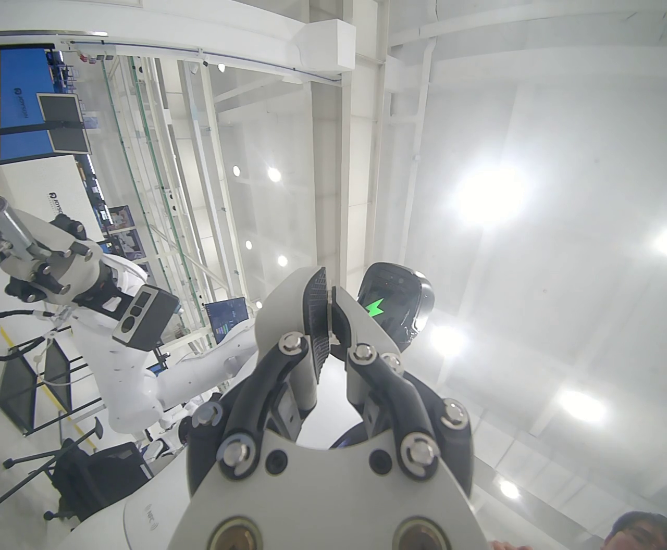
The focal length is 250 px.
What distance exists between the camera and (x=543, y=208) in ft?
9.468

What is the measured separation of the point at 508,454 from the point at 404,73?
6.423 meters

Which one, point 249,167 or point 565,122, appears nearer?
point 565,122

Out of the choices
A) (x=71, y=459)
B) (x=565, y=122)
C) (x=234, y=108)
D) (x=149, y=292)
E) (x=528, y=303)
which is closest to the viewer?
(x=149, y=292)

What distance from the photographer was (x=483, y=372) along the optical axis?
12.972 feet

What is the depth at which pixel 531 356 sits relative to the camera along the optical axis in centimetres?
339.0

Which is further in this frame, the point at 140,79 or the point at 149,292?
the point at 140,79

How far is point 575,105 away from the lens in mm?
2410

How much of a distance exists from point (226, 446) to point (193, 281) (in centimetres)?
717.1

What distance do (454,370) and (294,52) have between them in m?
5.798

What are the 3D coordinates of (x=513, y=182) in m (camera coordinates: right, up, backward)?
(2.327, 1.313, -3.036)

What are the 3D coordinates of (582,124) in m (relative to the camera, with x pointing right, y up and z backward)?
(2.739, 1.753, -2.415)

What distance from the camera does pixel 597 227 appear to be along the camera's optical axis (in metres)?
2.565

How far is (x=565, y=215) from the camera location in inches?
108.38

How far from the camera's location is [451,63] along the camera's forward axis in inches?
123.66

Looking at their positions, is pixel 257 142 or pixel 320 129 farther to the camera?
pixel 257 142

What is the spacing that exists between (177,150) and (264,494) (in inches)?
260.11

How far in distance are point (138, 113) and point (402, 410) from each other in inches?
283.83

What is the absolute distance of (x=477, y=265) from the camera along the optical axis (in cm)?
360.6

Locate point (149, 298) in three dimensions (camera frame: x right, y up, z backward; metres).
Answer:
(-0.186, -0.014, -0.252)

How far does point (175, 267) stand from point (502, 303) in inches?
277.19

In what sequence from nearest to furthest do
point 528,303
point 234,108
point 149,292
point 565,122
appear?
point 149,292 → point 565,122 → point 528,303 → point 234,108

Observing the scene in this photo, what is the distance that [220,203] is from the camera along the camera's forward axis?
17.726 feet
